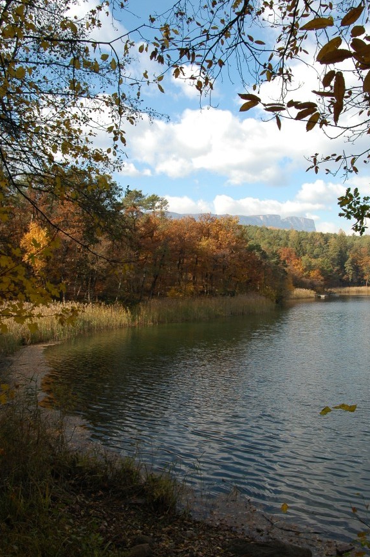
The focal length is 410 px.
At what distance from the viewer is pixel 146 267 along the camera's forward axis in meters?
30.6

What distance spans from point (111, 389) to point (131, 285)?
2086cm

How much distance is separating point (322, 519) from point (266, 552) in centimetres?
153

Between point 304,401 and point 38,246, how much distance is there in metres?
8.82

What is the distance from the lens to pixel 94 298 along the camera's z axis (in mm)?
28342

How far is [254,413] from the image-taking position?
9.26 meters

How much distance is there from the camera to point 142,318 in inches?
982

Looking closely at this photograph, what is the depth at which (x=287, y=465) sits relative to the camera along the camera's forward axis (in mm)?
6623

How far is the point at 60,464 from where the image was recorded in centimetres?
514

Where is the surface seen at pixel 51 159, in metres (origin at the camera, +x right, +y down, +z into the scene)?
(-1.44, -1.29, 4.42)

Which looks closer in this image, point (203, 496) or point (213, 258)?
point (203, 496)

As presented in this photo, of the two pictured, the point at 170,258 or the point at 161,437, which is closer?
the point at 161,437

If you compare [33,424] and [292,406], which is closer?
[33,424]

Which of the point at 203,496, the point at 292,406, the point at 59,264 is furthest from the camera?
the point at 59,264

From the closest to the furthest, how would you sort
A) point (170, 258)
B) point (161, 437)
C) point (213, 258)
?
1. point (161, 437)
2. point (170, 258)
3. point (213, 258)

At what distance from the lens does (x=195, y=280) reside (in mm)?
41337

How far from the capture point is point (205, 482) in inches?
233

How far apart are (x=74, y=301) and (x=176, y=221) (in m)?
22.7

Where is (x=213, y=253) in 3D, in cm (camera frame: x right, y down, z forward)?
(276, -248, 3981)

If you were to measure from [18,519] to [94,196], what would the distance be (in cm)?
369

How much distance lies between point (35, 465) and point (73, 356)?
10826mm

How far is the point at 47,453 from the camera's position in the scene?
5.11 m

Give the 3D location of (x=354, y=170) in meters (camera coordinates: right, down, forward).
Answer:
(1.59, -1.02, 3.81)
